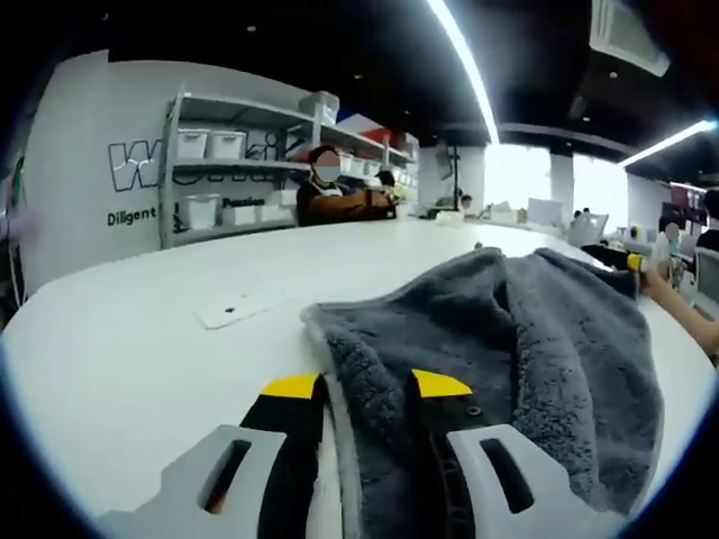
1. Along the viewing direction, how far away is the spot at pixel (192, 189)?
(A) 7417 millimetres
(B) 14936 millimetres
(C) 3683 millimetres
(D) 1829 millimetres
(D)
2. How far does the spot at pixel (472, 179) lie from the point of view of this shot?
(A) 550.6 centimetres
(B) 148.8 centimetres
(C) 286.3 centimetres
(A)
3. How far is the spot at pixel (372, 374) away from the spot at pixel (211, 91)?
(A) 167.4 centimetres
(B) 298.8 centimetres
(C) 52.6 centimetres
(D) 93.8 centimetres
(B)
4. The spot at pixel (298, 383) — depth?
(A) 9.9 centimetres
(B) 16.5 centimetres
(A)
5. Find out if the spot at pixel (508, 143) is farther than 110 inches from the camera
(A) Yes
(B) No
(A)
